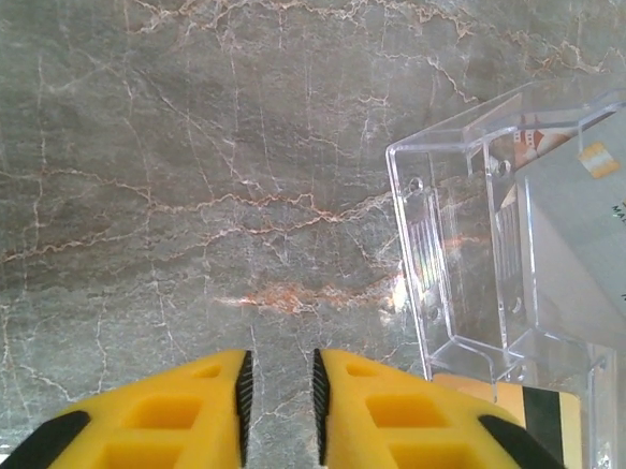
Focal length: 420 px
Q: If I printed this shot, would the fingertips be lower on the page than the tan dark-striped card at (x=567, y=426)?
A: No.
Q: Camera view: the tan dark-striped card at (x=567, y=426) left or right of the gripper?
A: Right, that's it.
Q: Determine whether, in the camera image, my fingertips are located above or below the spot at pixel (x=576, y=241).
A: In the camera image, the fingertips are below the spot at pixel (x=576, y=241).
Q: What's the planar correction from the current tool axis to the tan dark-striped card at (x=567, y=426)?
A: You'd move 11.3 cm to the right and 7.6 cm down.
